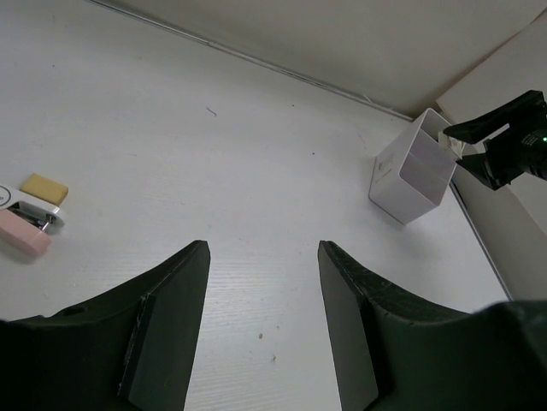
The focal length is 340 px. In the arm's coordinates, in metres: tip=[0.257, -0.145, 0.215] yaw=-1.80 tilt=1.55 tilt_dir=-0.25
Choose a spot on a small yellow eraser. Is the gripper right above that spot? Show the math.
Small yellow eraser: pixel (48, 190)
Going straight down, the gripper lands at: (155, 354)
Error right in the image ≈ -0.129 m
Error up in the image ≈ 0.125 m
Image right, in the arm's axes = (cos(yaw), sin(yaw)) = (cos(-1.80), sin(-1.80)) = (-0.227, -0.974)
Image up, in the arm's axes = (-sin(yaw), cos(yaw)) = (0.974, -0.227)
Move = error right × image right + error up × image up = -0.129 × (-0.227, -0.974) + 0.125 × (0.974, -0.227) = (0.151, 0.097) m
New position = tip + move = (0.257, -0.145) + (0.151, 0.097) = (0.408, -0.048) m
Distance to move = √(0.151² + 0.097²) = 0.179 m
Lined up (within 0.02 m)? 0.179 ≥ 0.02, so no
